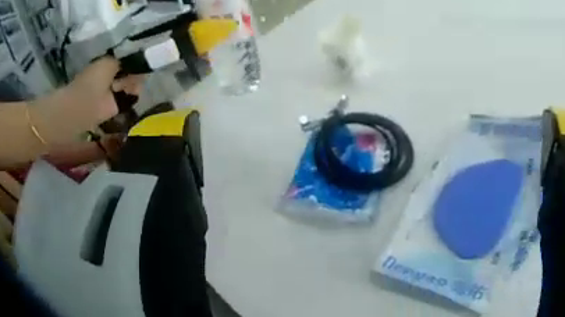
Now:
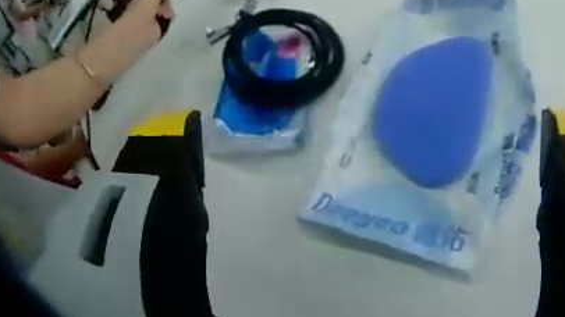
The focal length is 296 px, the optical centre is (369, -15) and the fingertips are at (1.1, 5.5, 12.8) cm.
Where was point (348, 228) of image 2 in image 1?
[407, 279]
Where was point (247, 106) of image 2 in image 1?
[331, 185]
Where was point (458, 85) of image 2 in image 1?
[498, 193]
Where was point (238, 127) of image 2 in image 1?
[324, 200]
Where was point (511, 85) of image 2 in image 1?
[534, 197]
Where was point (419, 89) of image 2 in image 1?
[470, 192]
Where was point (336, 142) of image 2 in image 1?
[404, 222]
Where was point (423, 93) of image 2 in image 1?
[473, 196]
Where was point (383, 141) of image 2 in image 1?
[439, 224]
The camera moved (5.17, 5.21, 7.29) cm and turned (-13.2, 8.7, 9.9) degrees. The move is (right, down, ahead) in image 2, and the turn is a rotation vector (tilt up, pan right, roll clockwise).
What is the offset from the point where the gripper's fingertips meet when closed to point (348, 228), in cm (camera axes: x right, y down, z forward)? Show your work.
Match in image 1: (407, 279)
Lens distortion: too large to triangulate
Depth ~ 11.6 cm
Right of the camera ~ -1.1 cm
Down from the camera ~ 12.8 cm
Offset = (right, down, depth) - fingertips = (-1.1, 12.8, 11.6) - (1.1, 5.5, 12.8) = (-2.2, 7.3, -1.2) cm
Between the fingers? no
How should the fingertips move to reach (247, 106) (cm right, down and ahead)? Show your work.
Match in image 1: (331, 185)
Lens distortion: too large to triangulate
Depth ~ 21.1 cm
Right of the camera ~ -9.9 cm
Down from the camera ~ 9.8 cm
Offset = (right, down, depth) - fingertips = (-9.9, 9.8, 21.1) - (1.1, 5.5, 12.8) = (-11.0, 4.3, 8.3) cm
Between the fingers? no
